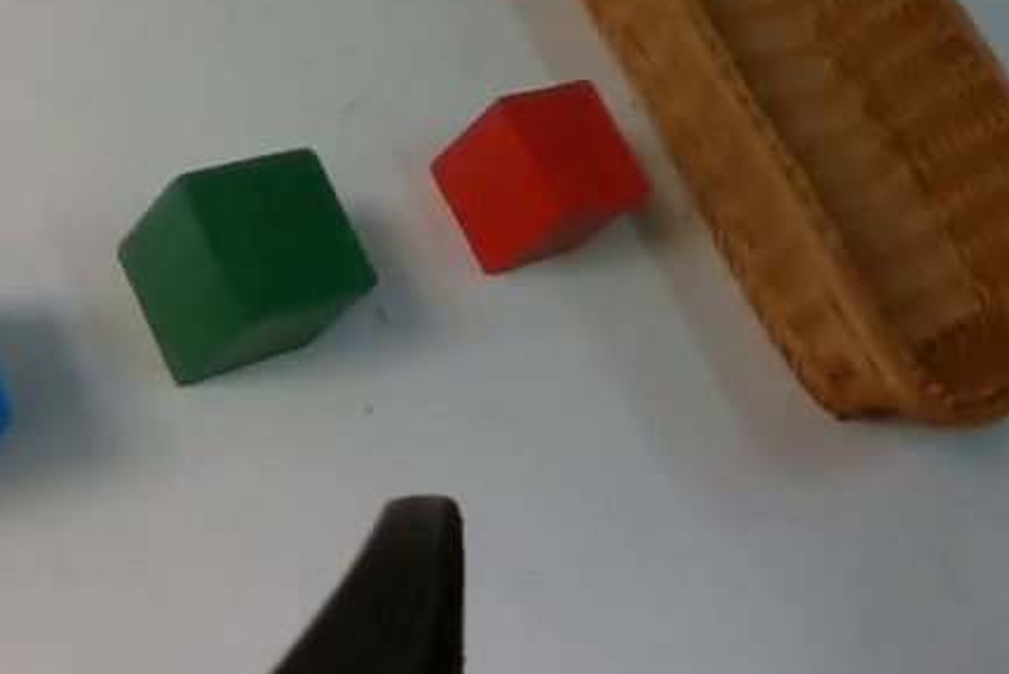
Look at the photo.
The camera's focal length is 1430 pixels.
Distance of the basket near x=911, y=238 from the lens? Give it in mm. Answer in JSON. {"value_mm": 681}
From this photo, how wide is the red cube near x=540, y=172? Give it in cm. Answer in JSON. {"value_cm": 6.8}
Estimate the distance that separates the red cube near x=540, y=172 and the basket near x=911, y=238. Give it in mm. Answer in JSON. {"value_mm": 253}
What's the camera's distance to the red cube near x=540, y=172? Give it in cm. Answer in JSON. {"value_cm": 50.2}
